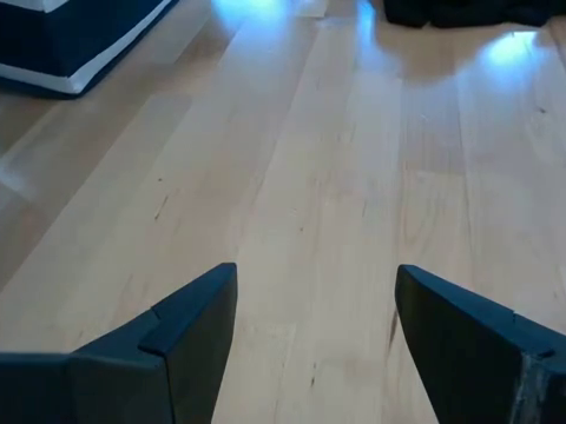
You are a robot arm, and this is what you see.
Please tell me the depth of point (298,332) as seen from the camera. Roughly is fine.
210 mm
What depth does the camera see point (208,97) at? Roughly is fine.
360 mm
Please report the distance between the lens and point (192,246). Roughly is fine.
249 mm
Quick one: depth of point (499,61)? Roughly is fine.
375 mm
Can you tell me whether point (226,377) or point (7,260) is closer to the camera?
point (226,377)
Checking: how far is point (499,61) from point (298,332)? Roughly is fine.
336 mm
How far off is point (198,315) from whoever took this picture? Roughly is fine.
75 mm
